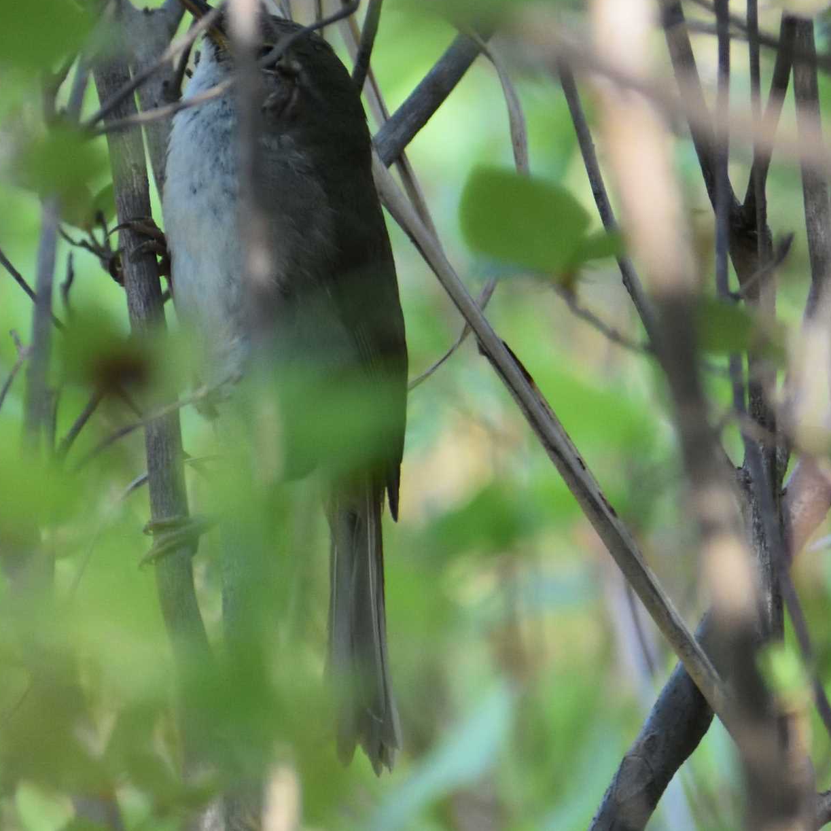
Can you tell me which is farther away, point (306,221) or point (149,369)?
=> point (306,221)
What is the depth value of the thin branch located at (560,449), in cm? Round it. Number only.
=> 42
What's the range from the camera to point (299,257), in cm? Round it. Number only.
=> 62
I'd like to know the distance between point (299,257) and point (344,580). In cm, please. Round it. Number only.
=> 9
Point (344,580) is how far from the camera, in cm? Round it. Number only.
=> 60
Can you measure point (149,369) to the thin branch located at (560,449), in cm? Round it. Number only.
=> 12
